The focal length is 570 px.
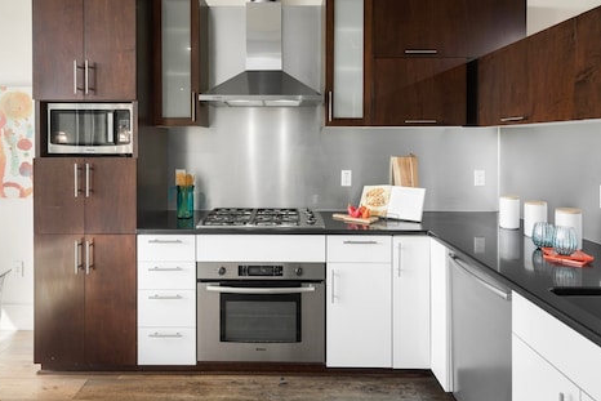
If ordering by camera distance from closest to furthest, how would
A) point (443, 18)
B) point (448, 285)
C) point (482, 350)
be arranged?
point (482, 350) → point (448, 285) → point (443, 18)

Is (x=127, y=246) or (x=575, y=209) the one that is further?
(x=127, y=246)

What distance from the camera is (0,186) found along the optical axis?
3.98m

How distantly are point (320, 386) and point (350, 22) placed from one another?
2143 millimetres

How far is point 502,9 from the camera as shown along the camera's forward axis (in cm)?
344

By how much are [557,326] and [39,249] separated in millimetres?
2733

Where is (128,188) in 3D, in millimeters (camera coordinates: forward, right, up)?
(3215, -978, 66)

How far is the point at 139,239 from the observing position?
323 centimetres

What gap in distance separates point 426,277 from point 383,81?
1.19 meters

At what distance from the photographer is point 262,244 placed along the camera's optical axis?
321 cm

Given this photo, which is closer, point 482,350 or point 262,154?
point 482,350

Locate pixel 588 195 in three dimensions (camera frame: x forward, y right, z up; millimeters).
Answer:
(2762, 1364, 23)

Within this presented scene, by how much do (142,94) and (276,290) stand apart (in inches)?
54.1

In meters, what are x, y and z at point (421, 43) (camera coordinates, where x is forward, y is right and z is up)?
(3.44, 0.71, 0.93)

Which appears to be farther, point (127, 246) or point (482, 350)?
point (127, 246)

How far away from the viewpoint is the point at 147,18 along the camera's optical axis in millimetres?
3409

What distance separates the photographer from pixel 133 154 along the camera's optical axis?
3224 mm

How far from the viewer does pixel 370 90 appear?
3.47 meters

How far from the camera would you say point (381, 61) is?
11.3 feet

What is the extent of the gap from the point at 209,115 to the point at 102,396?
6.24 feet

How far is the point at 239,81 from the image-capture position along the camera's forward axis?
356 centimetres

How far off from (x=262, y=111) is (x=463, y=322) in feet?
6.55

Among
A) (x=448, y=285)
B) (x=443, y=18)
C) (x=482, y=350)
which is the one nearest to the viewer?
(x=482, y=350)
